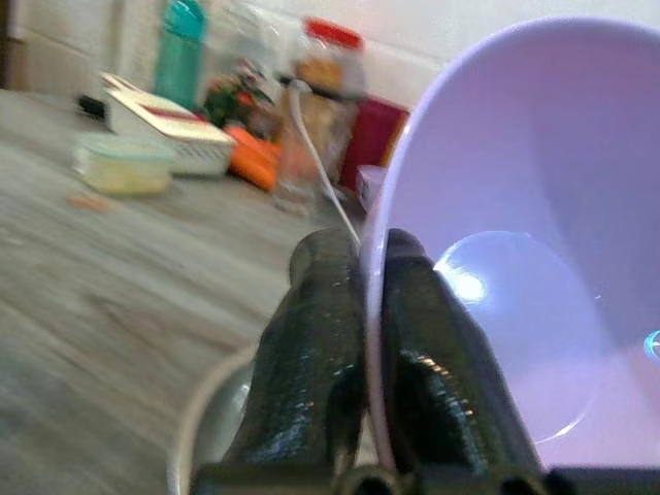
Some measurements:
Q: 500 millimeters: is pixel <160, 278> farther than that from the camera?
A: no
Q: Depth reading at pixel <277, 182>, in millimetres? Roughly is fine. Tell me briefly.
A: Relative to the camera, pixel <277, 182> sits at a depth of 548 millimeters.
Q: Which is the closer of the two, pixel <163, 251> or pixel <518, 323>? Tell me briefly.
A: Of pixel <163, 251> and pixel <518, 323>, the camera is closer to pixel <518, 323>.
Q: Which is nearer to the camera, would you say: pixel <118, 393> or pixel <234, 162>? Tell me briefly.
A: Between pixel <118, 393> and pixel <234, 162>, the lens is nearest to pixel <118, 393>.
Q: I want to know how far pixel <264, 277> is from the camera. Use millimetres. Roughly is fine. Tell me briefly.
A: The distance between the lens and pixel <264, 277> is 386 millimeters.
